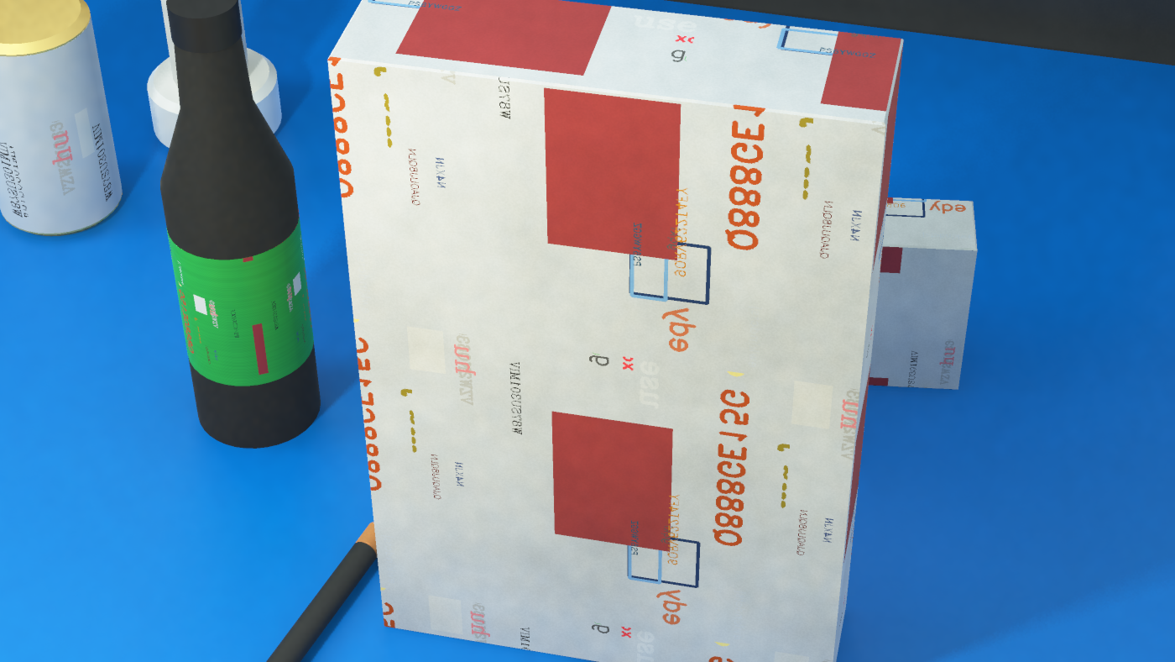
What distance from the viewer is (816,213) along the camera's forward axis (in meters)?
0.754

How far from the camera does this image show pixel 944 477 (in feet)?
3.339

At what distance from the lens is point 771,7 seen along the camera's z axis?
1.365m

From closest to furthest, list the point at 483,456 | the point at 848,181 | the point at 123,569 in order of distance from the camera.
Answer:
1. the point at 848,181
2. the point at 483,456
3. the point at 123,569

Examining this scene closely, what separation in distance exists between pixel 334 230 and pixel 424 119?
0.410m

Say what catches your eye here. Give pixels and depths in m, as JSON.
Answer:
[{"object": "box", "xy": [613, 320], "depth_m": 0.806}]

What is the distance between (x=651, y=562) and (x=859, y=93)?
23.8 cm

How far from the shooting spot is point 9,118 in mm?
1113

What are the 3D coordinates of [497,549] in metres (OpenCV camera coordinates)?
(-0.038, 0.091, 0.900)

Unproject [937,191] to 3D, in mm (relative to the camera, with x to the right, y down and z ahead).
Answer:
(193, -77, 1192)

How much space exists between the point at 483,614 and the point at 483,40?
277 millimetres

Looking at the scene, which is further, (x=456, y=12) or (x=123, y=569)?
(x=123, y=569)

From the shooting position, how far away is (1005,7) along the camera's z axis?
1323mm

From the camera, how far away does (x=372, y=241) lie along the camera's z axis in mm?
808

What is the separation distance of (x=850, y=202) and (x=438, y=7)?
0.166 metres

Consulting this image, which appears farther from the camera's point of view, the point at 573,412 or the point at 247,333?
the point at 247,333

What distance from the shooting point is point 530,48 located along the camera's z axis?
2.499ft

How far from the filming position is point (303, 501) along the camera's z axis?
100.8cm
